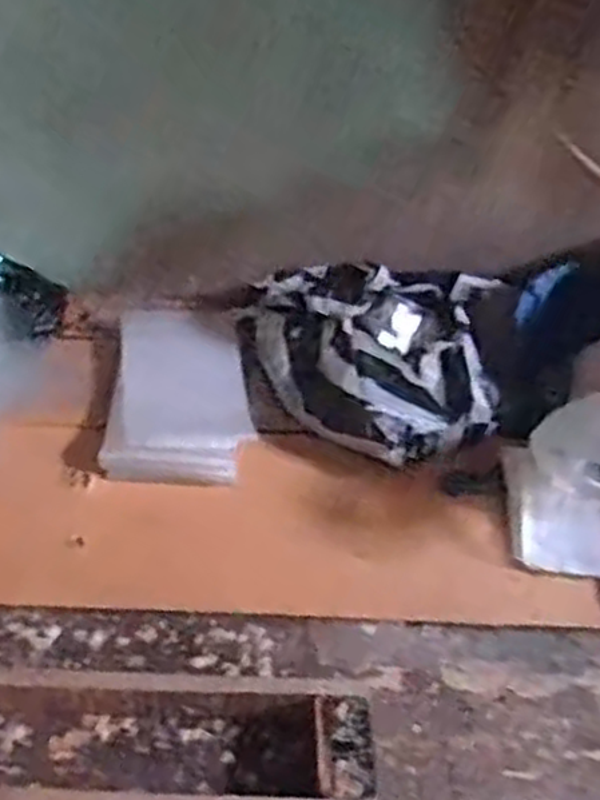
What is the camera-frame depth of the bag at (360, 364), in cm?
84.0
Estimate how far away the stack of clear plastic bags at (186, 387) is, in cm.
83.6
